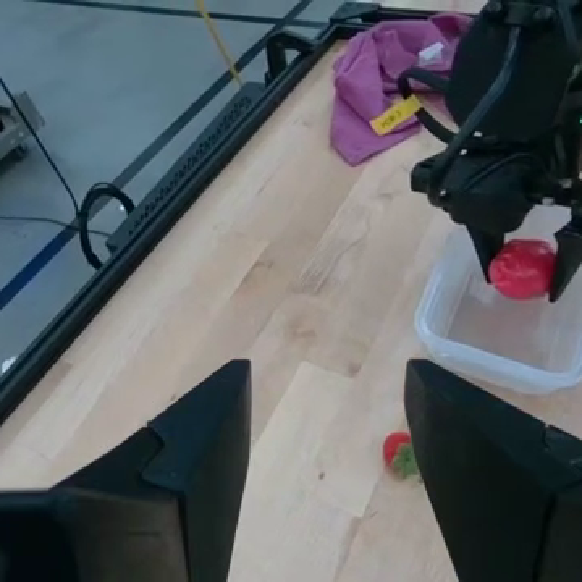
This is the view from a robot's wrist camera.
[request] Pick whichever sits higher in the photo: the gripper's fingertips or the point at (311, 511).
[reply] the gripper's fingertips
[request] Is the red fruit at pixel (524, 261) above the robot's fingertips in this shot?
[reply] yes
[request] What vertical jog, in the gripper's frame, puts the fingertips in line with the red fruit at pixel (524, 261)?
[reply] 2.0 in down
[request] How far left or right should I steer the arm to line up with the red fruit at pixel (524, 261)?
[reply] 6.4 in to the right
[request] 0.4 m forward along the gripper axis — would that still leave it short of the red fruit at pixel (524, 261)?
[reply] no
